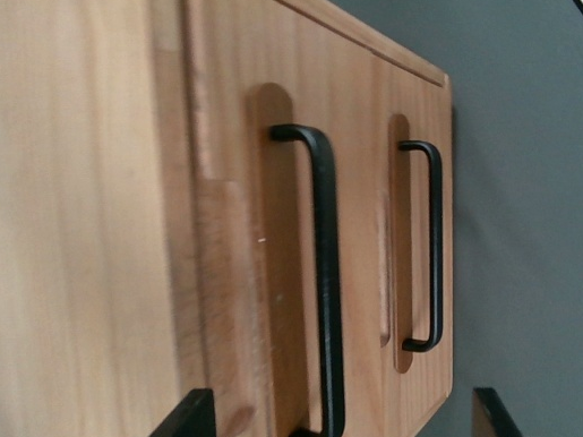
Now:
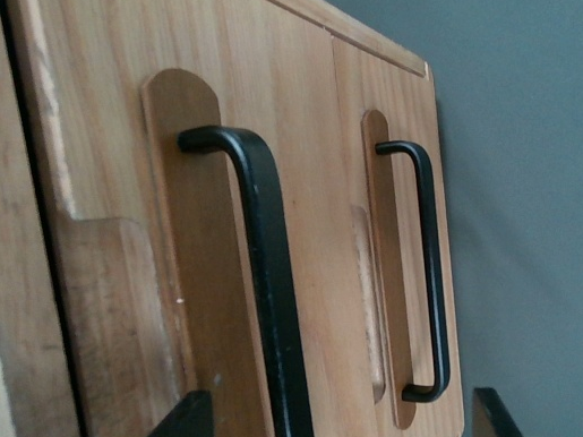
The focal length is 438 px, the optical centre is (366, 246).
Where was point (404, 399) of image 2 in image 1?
[404, 348]
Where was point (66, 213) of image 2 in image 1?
[201, 174]
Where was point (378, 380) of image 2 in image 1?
[384, 331]
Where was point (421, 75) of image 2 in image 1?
[441, 85]
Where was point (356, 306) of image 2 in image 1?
[373, 268]
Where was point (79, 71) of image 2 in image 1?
[218, 84]
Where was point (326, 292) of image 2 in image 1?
[352, 253]
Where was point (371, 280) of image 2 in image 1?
[386, 250]
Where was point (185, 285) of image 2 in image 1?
[266, 231]
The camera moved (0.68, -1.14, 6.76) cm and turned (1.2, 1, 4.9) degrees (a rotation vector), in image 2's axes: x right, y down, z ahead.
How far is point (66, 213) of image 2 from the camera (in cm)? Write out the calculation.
In image 1: (201, 174)
Lens distortion: small
With the camera's turn undone = (201, 174) rotated by (-1.2, -1, -4.9) degrees = (188, 198)
Disparity in x = 188 - 66 = 122 px
Pixels from centre = 188 - 366 = -178 px
Depth = (focal length * move right - pixels from centre * move ahead) / disparity = (438 * 0.68 - (-178) * 6.76) / 122 = (297.84 - (-1203.28)) / 122 = 1501.12 / 122 = 12.3 cm
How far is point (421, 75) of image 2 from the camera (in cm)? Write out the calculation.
In image 1: (441, 85)
Lens distortion: small
With the camera's turn undone = (441, 85) rotated by (-1.2, -1, -4.9) degrees = (419, 90)
Disparity in y = 90 - 75 = 15 px
Pixels from centre = 90 - 246 = -156 px
Depth = (focal length * move down - pixels from centre * move ahead) / disparity = (438 * (-1.14) - (-156) * 6.76) / 15 = (-499.32 - (-1054.56)) / 15 = 555.24 / 15 = 37.0 cm
